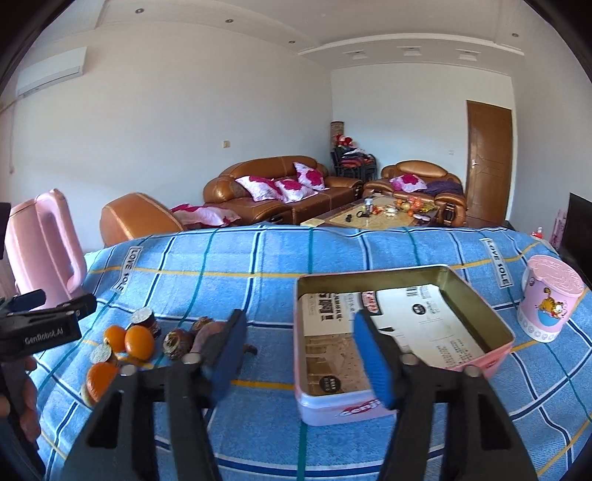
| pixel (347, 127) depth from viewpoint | 387 centimeters. |
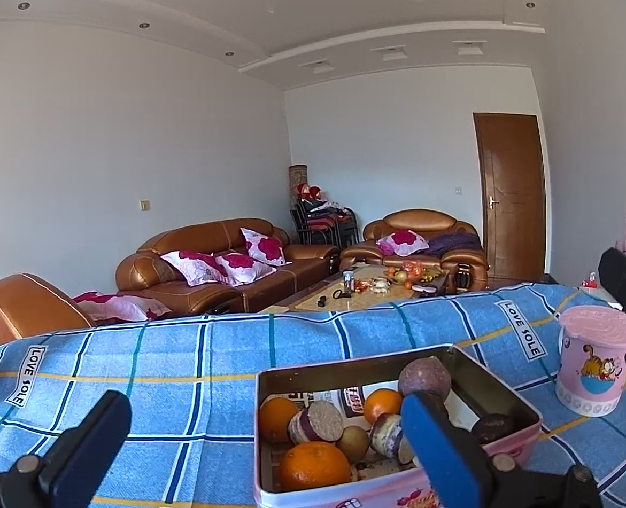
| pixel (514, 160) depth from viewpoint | 351 centimeters. |
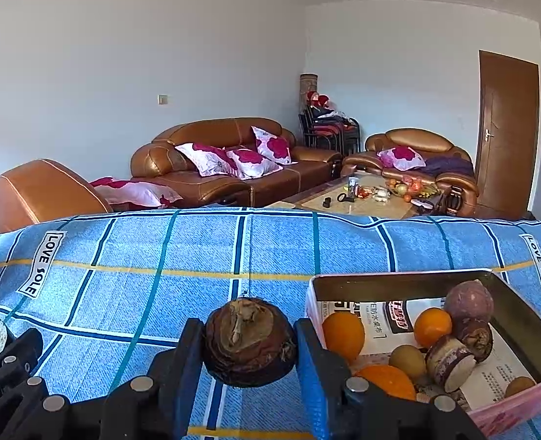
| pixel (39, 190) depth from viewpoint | 85 centimeters. |
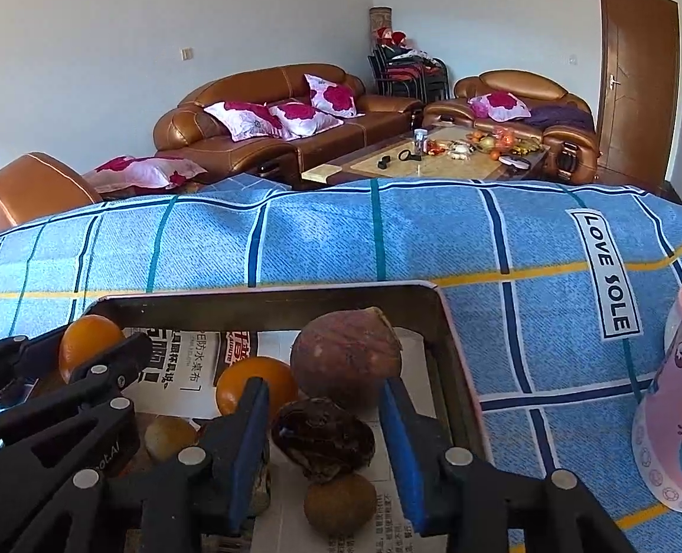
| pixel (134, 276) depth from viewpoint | 23 centimeters. |
